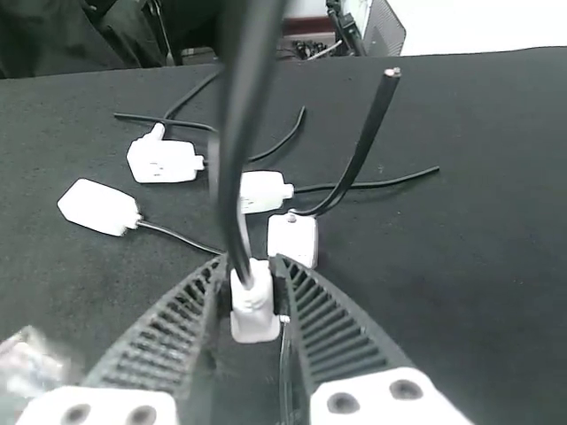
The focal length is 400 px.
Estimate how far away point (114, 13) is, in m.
0.60
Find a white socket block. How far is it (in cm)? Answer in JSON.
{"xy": [292, 237], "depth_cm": 24.5}
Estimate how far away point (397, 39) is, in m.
0.79
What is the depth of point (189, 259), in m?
0.27
